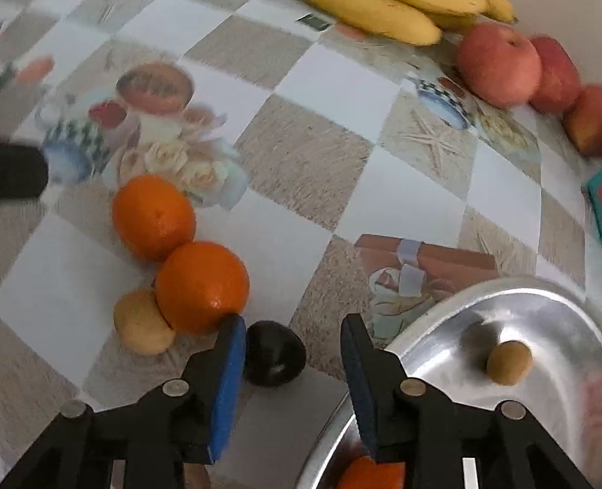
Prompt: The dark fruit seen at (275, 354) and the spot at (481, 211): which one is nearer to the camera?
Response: the dark fruit seen at (275, 354)

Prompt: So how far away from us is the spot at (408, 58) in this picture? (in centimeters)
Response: 22.6 centimeters

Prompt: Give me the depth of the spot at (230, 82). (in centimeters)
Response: 18.1 centimeters

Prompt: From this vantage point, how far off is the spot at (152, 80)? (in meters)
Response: 0.173 meters

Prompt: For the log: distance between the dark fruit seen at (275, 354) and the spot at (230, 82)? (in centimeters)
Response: 15.1 centimeters

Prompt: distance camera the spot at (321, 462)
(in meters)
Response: 0.099 meters

